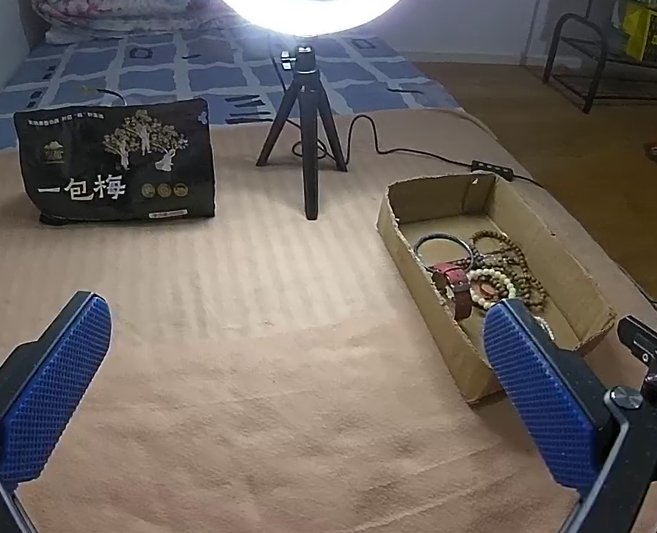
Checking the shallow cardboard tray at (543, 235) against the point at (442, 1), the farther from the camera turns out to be the point at (442, 1).
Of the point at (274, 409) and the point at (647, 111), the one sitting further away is the point at (647, 111).
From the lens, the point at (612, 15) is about 175 cm away.
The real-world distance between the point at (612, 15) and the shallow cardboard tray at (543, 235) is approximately 216 cm.
